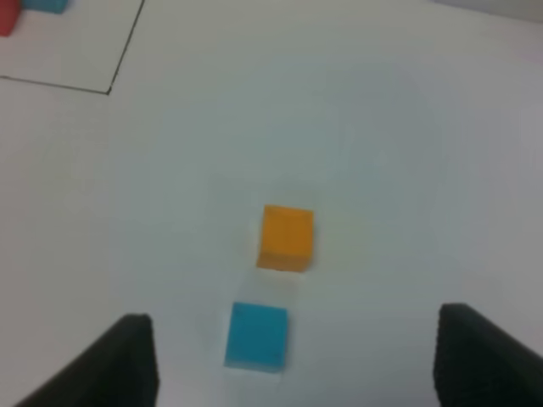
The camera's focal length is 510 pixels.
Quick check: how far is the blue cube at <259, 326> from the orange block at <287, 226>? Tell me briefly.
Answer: distance from the blue cube at <259, 326> to the orange block at <287, 226> is roughly 82 millimetres
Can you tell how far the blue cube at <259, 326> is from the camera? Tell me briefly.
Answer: In this image, the depth of the blue cube at <259, 326> is roughly 364 millimetres.
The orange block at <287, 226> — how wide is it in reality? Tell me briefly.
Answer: A grasp on the orange block at <287, 226> requires a jaw opening of about 41 millimetres.
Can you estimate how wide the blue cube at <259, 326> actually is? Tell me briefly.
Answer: From the image, the width of the blue cube at <259, 326> is estimated at 41 millimetres.
